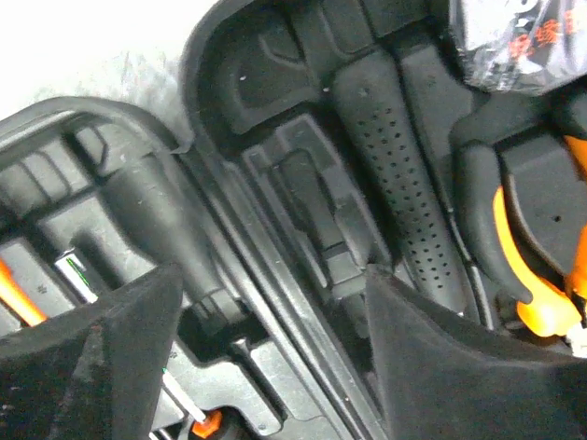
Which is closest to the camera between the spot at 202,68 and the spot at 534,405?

spot at 534,405

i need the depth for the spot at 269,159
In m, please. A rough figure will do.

0.14

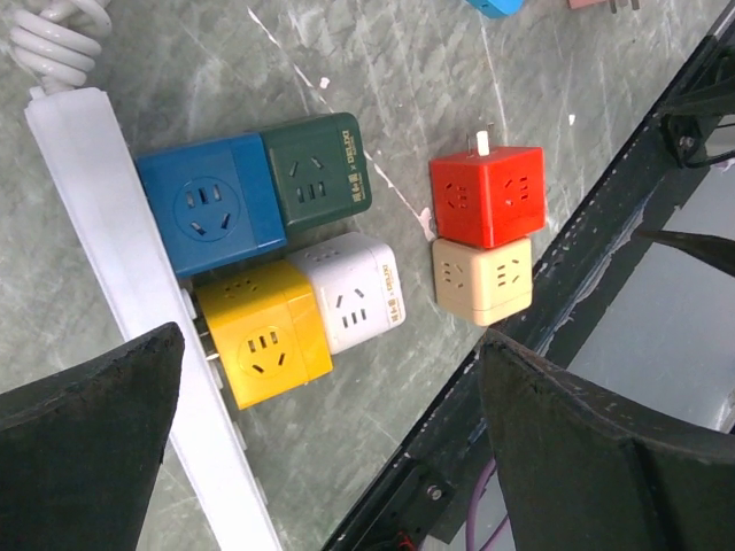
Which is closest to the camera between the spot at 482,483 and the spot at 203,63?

spot at 203,63

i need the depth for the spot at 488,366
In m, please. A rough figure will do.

0.14

